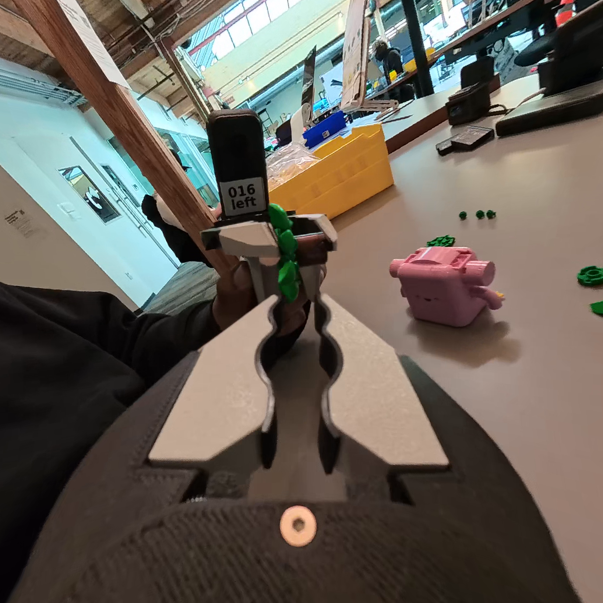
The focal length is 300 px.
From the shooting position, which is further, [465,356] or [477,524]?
[465,356]

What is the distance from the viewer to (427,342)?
0.218 metres

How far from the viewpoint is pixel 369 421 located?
0.231 feet

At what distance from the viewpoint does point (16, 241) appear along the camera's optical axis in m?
3.330

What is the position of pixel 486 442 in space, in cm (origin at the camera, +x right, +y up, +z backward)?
(4.2, -3.3, -6.6)

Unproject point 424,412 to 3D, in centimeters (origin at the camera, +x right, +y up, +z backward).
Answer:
(3.1, -2.9, -7.3)

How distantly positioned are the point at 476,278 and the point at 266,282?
0.133 metres

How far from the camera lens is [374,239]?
0.414 meters

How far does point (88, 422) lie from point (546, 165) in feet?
1.705

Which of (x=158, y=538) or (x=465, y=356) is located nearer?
(x=158, y=538)

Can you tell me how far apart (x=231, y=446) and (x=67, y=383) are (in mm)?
299

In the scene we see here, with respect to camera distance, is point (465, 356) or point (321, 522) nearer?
point (321, 522)

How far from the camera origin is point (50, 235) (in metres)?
3.500

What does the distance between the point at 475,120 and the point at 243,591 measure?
2.652ft

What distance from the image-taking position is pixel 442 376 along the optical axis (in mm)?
190

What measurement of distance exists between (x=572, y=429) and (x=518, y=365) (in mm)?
43

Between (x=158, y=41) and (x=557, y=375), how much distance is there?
6.766 m

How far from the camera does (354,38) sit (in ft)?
3.799

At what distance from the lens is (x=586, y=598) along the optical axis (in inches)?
3.66

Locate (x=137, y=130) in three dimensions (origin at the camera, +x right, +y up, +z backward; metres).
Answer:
(-0.896, 0.918, -1.701)

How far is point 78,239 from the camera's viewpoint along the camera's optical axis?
3.731 meters
